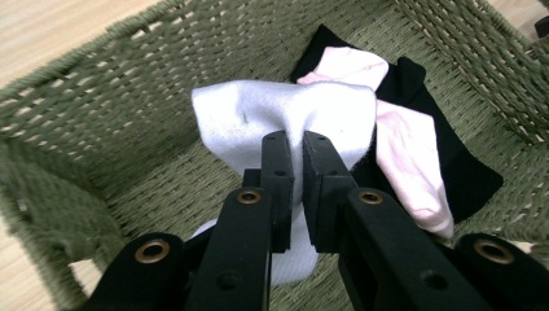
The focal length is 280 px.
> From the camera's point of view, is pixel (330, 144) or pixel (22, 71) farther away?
pixel (22, 71)
